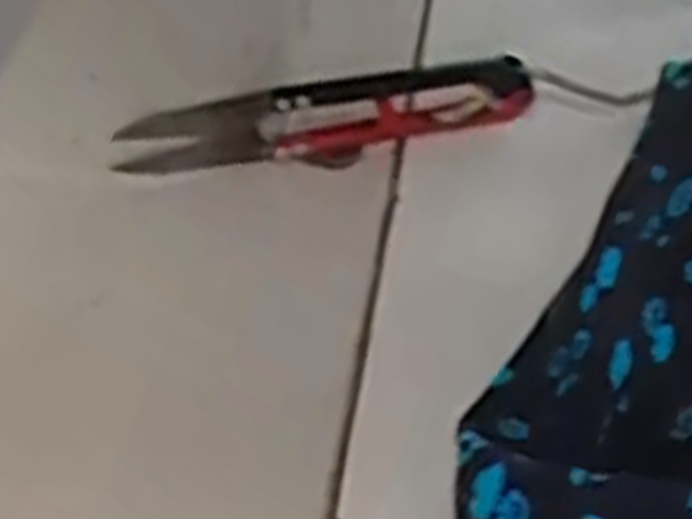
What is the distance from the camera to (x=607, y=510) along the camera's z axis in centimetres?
22.9

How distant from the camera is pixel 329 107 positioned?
35.8cm

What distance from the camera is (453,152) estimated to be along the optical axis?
1.219ft

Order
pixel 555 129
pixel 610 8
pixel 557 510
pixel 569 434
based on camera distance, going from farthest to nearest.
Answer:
pixel 610 8
pixel 555 129
pixel 569 434
pixel 557 510

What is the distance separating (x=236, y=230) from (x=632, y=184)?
10.1cm

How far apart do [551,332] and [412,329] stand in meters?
0.031

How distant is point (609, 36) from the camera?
421 mm

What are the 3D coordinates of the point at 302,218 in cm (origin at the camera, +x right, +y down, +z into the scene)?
(-1.1, -1.0, 36.2)

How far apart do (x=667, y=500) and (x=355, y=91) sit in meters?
0.163

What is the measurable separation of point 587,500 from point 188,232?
15.5 cm

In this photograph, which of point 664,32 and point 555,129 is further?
point 664,32

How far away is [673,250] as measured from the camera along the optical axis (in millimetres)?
281

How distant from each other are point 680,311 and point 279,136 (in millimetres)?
128

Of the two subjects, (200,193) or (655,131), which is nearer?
(655,131)

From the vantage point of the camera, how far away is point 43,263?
351 millimetres

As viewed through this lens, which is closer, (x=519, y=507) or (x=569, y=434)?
(x=519, y=507)

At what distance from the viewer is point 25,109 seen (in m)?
0.343

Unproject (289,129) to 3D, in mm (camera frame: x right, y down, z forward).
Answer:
(-14, -33, 361)

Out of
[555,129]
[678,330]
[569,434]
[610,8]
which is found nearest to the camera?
[678,330]

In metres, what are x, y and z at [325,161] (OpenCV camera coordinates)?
(-0.005, -0.025, 0.366)

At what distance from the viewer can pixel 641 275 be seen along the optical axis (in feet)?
0.950

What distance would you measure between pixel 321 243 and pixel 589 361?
0.085 meters

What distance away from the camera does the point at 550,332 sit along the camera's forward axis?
0.326 metres
